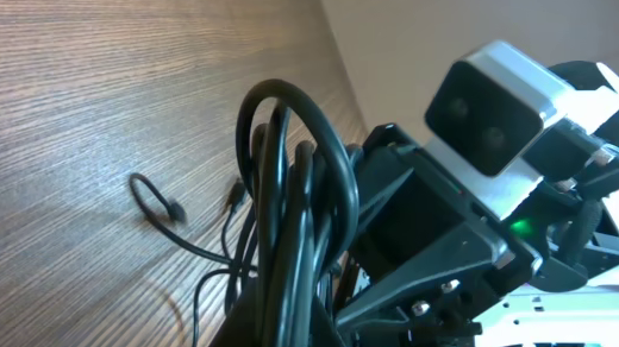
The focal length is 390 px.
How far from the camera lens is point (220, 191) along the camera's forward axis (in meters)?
0.36

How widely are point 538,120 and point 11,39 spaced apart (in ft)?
0.88

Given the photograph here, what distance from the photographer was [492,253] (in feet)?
0.55

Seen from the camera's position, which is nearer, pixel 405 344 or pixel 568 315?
pixel 568 315

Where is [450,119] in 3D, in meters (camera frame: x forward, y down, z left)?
(0.175, -0.024, -0.062)

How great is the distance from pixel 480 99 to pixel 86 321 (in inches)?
9.17

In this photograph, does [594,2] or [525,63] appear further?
[594,2]

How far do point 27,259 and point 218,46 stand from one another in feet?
0.96

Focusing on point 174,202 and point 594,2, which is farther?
point 594,2

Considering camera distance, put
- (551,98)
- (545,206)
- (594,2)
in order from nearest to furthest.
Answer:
(551,98)
(545,206)
(594,2)

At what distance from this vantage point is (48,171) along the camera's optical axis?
21.1 cm

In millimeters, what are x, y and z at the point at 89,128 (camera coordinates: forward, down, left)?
(243, -29, 145)

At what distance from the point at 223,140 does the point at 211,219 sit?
8.6 centimetres

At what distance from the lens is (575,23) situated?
760 millimetres

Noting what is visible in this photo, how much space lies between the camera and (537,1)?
760mm

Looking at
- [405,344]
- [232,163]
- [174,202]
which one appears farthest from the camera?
[405,344]

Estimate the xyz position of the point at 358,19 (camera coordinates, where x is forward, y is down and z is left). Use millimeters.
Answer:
(853, -342, -108)

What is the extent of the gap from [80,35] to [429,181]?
244 millimetres

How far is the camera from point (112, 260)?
0.24 m

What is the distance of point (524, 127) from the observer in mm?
151

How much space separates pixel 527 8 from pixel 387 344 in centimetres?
68.9

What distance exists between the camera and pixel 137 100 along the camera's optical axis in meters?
0.29

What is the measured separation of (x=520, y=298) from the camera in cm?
41.9
